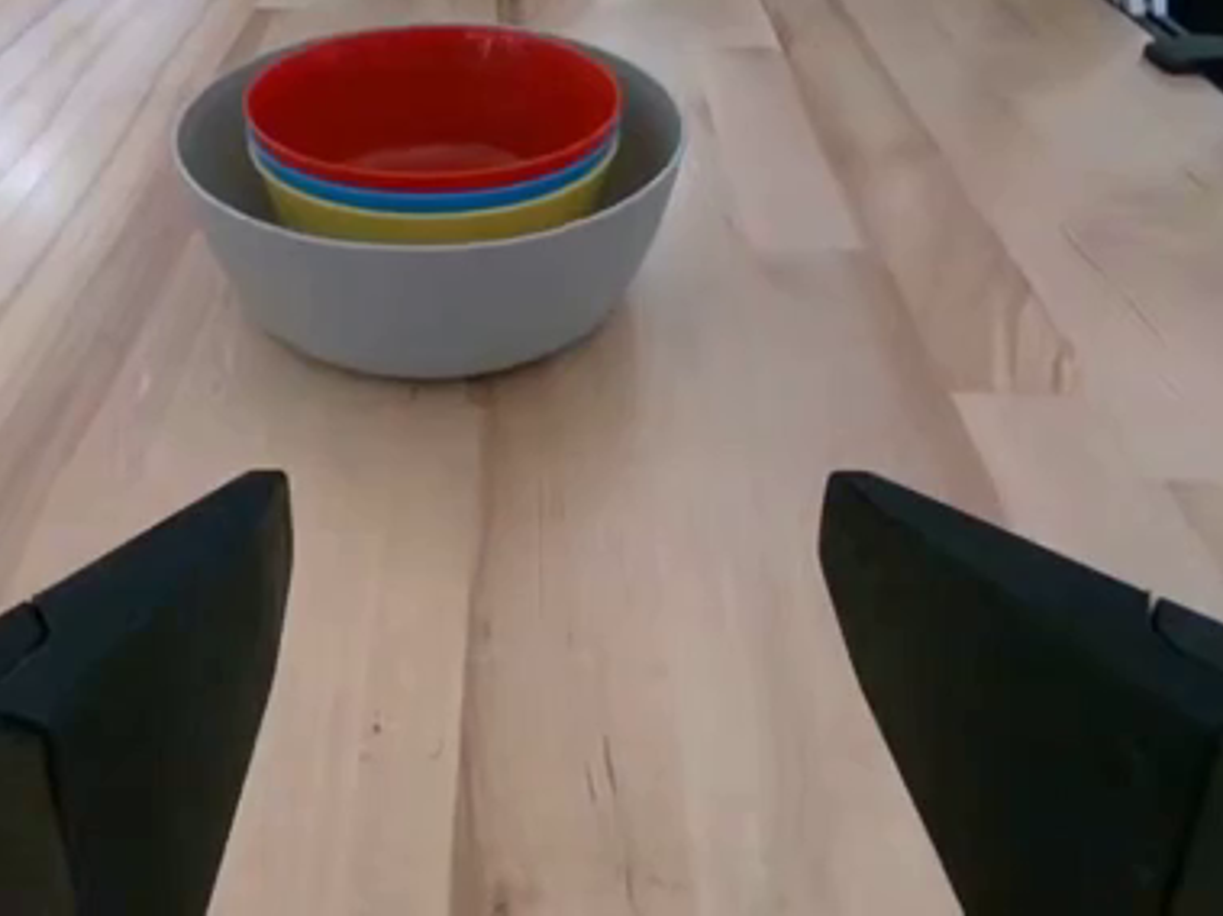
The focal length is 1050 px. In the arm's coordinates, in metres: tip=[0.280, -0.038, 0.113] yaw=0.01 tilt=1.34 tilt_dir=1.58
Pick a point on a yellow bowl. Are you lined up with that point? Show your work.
Yellow bowl: pixel (395, 227)
Spot straight below the gripper: below the picture
Offset right in the picture ≈ -0.030 m
Offset up in the picture ≈ 0.170 m
Picture right, in the arm's axes = (cos(yaw), sin(yaw)) = (cos(0.01), sin(0.01)) = (1.000, 0.010)
Picture up, in the arm's axes = (-sin(yaw), cos(yaw)) = (-0.010, 1.000)
Move = offset right × picture right + offset up × picture up = -0.030 × (1.000, 0.010) + 0.170 × (-0.010, 1.000) = (-0.032, 0.170) m
Goal = tip + move = (0.280, -0.038) + (-0.032, 0.170) = (0.248, 0.132) m
Length of the move = √((-0.032)² + 0.170²) = 0.173 m
Lined up (within 0.02 m)? 0.173 ≥ 0.02, so no
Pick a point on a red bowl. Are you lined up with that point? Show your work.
Red bowl: pixel (434, 104)
Spot straight below the gripper: below the picture
Offset right in the picture ≈ -0.023 m
Offset up in the picture ≈ 0.260 m
Picture right, in the arm's axes = (cos(yaw), sin(yaw)) = (cos(0.01), sin(0.01)) = (1.000, 0.010)
Picture up, in the arm's axes = (-sin(yaw), cos(yaw)) = (-0.010, 1.000)
Move = offset right × picture right + offset up × picture up = -0.023 × (1.000, 0.010) + 0.260 × (-0.010, 1.000) = (-0.026, 0.260) m
Goal = tip + move = (0.280, -0.038) + (-0.026, 0.260) = (0.254, 0.222) m
Length of the move = √((-0.026)² + 0.260²) = 0.261 m
Lined up (within 0.02 m)? 0.261 ≥ 0.02, so no
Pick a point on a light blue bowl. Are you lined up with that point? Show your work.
Light blue bowl: pixel (482, 198)
Spot straight below the gripper: below the picture
Offset right in the picture ≈ -0.007 m
Offset up in the picture ≈ 0.173 m
Picture right, in the arm's axes = (cos(yaw), sin(yaw)) = (cos(0.01), sin(0.01)) = (1.000, 0.010)
Picture up, in the arm's axes = (-sin(yaw), cos(yaw)) = (-0.010, 1.000)
Move = offset right × picture right + offset up × picture up = -0.007 × (1.000, 0.010) + 0.173 × (-0.010, 1.000) = (-0.009, 0.173) m
Goal = tip + move = (0.280, -0.038) + (-0.009, 0.173) = (0.271, 0.135) m
Length of the move = √((-0.009)² + 0.173²) = 0.173 m
Lined up (within 0.02 m)? 0.173 ≥ 0.02, so no
